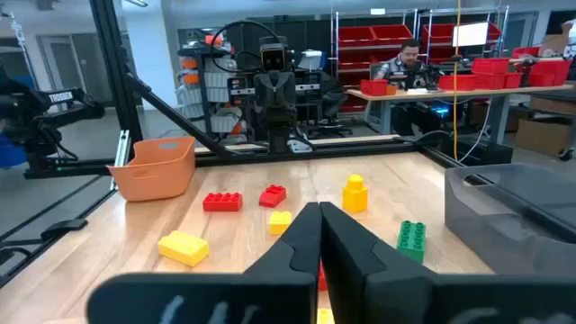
As seen from the camera, a string stretched from the green studded plastic brick seen at (410, 247) to the gripper would run in which direction, right or left? -> Left
If the yellow brick seen at (183, 247) tows the green studded plastic brick seen at (410, 247) behind it, which way is the pair heading in the image, left or right? -> Left
In the camera's view, shifting the gripper which way, right or left, would widen the sideways gap to the yellow brick seen at (183, 247)? -> Right
